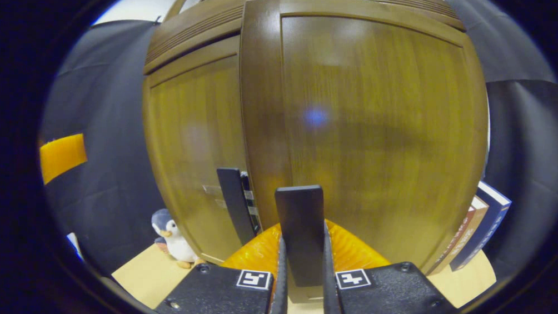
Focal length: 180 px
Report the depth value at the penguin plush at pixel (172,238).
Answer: 40.8 cm
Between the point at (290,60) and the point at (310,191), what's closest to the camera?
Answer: the point at (310,191)
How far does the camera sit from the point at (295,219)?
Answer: 11.4 cm
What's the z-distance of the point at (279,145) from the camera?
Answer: 17.8 cm
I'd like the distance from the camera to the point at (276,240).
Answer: 11.2 cm
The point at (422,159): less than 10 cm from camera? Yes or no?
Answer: no
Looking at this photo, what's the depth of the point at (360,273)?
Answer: 6.0 cm
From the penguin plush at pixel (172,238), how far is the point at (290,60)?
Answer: 56.8 cm
